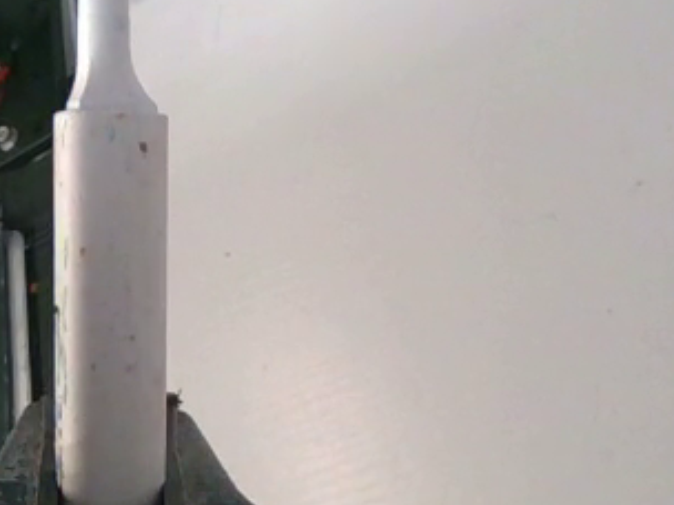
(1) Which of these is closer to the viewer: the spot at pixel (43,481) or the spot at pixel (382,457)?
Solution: the spot at pixel (43,481)
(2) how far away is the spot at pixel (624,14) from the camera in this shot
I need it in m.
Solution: roughly 0.393 m
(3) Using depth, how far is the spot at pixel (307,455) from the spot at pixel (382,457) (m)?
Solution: roughly 0.032 m
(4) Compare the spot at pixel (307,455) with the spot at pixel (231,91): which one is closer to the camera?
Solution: the spot at pixel (307,455)
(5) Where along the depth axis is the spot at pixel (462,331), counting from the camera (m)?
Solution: roughly 0.370 m
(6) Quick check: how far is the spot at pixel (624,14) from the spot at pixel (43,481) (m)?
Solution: roughly 0.340 m
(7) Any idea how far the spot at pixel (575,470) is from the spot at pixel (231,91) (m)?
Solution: roughly 0.242 m
